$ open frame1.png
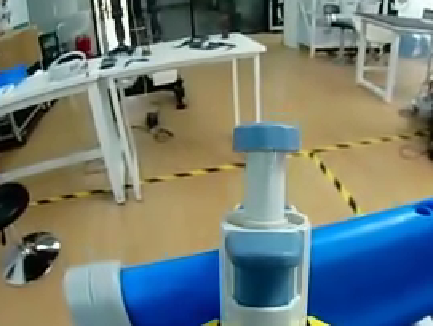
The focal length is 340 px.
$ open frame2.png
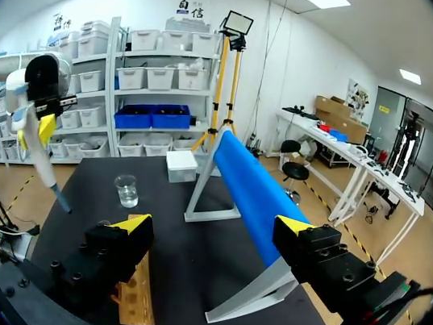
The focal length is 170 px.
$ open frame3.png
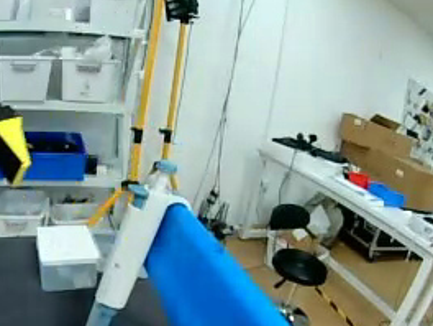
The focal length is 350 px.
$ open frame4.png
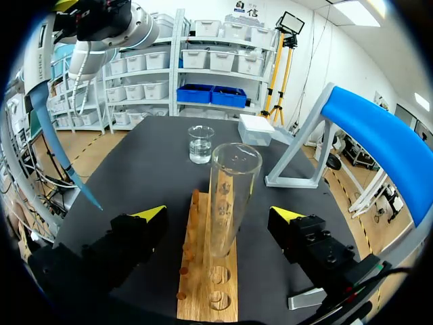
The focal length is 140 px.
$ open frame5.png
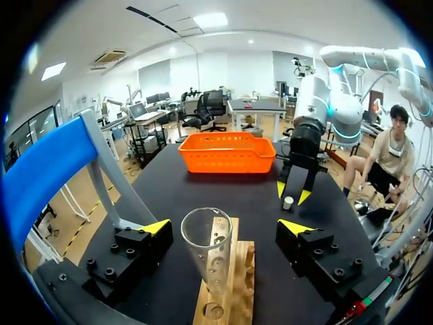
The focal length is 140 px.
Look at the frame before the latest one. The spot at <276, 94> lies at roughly 2.0 m from the camera.
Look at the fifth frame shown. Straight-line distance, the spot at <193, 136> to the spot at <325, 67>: 6.2 m.
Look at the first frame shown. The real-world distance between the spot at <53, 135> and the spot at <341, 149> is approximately 2.4 m.
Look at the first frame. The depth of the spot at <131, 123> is 2.8 m.
